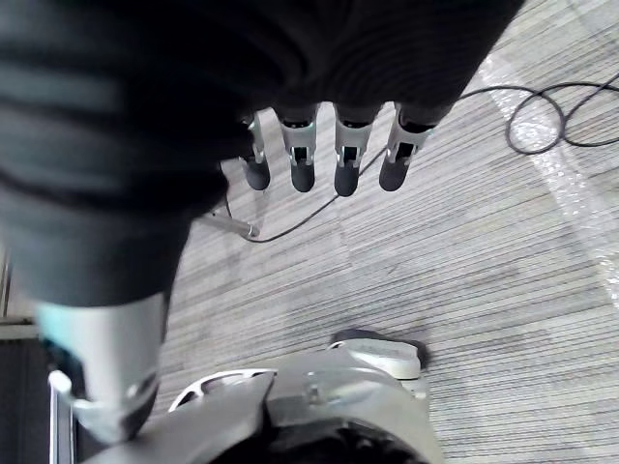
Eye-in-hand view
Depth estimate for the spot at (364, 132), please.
144 millimetres

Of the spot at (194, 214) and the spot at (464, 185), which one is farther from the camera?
the spot at (464, 185)

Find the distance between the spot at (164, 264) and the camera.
63 millimetres

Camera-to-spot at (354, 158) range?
171 millimetres

